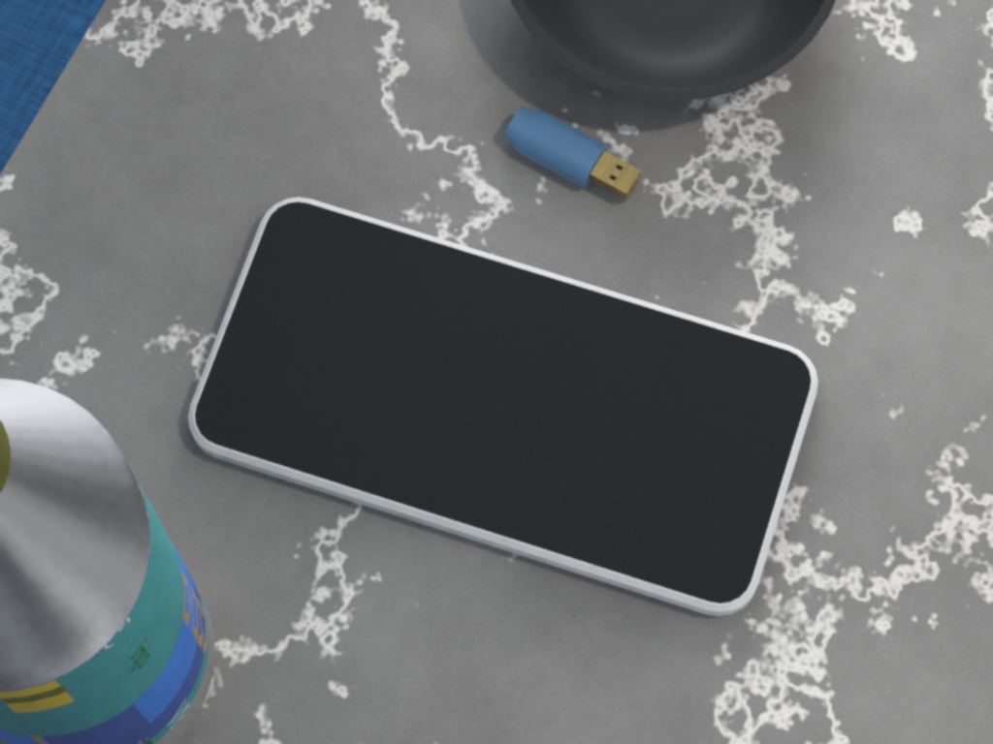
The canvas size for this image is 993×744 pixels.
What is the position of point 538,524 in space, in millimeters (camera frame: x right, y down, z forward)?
(11, 40, 661)

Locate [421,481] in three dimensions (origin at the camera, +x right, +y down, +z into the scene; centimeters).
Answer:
(-2.0, 2.9, 66.5)

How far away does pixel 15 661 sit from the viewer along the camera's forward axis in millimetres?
514

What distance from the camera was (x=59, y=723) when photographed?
0.58 m

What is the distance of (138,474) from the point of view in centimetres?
67.5

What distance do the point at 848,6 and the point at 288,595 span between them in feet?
0.76

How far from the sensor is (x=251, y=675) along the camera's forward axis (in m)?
0.66

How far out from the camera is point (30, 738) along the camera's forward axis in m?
0.59

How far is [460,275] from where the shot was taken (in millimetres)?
683

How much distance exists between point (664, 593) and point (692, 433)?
0.145ft

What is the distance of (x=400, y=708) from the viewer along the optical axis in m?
0.66

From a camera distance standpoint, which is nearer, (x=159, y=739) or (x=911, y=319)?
(x=159, y=739)

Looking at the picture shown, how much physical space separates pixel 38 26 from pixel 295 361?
0.424ft

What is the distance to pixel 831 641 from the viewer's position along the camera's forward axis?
65.9cm

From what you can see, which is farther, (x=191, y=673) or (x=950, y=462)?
(x=950, y=462)

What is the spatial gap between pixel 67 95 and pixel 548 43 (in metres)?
0.14
